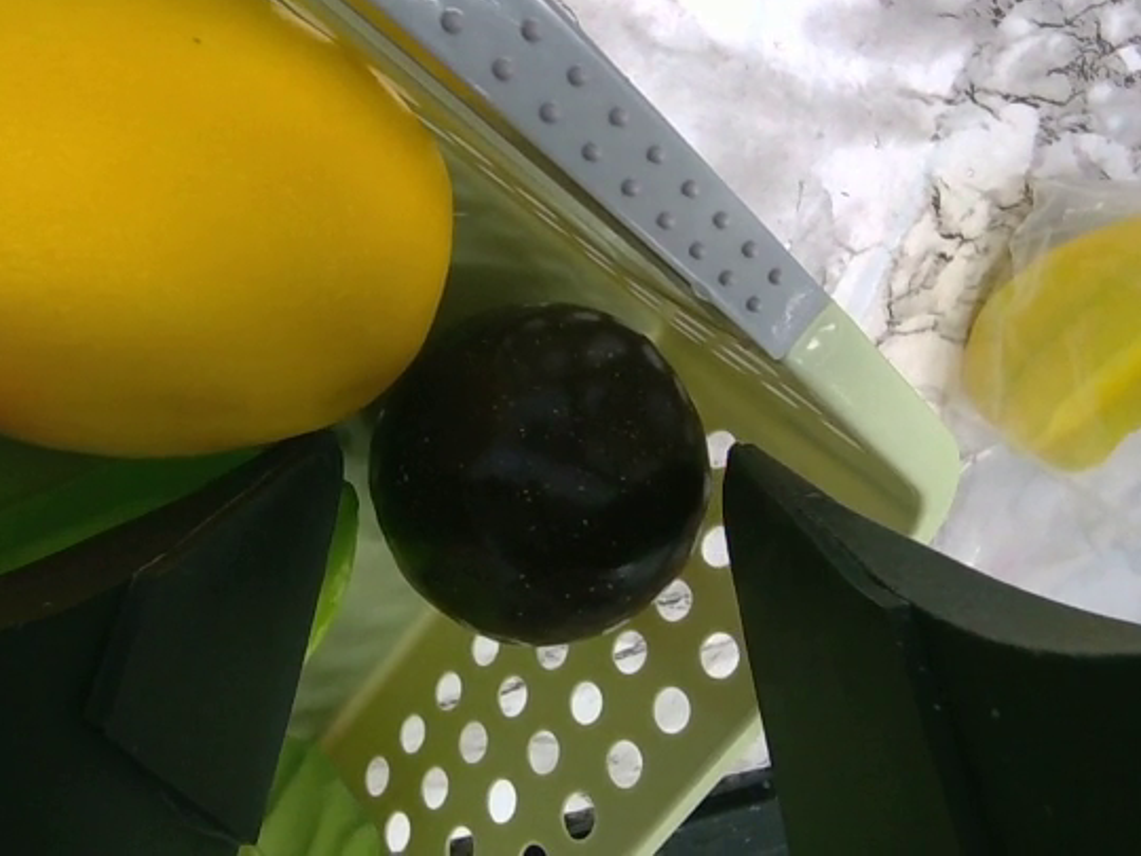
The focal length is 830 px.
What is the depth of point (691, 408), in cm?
14.6
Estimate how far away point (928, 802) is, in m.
0.067
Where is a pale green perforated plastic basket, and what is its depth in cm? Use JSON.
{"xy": [457, 734], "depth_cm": 19.1}
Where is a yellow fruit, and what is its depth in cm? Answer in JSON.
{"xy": [165, 212], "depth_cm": 8.5}
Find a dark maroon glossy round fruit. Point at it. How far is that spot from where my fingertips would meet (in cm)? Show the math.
Where the fingertips would meet: at (523, 463), depth ≈ 14.9 cm
Dark maroon glossy round fruit: at (541, 453), depth ≈ 12.7 cm
Forward = object depth - fingertip depth = 12.7 - 14.9 = -2.2 cm
Right of the fingertips ≈ 0.4 cm
Down from the fingertips ≈ -0.4 cm
Total distance = √(forward² + right² + down²) = √((-2.2)² + 0.4² + (-0.4)²) = 2.3 cm
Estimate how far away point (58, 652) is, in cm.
6.9
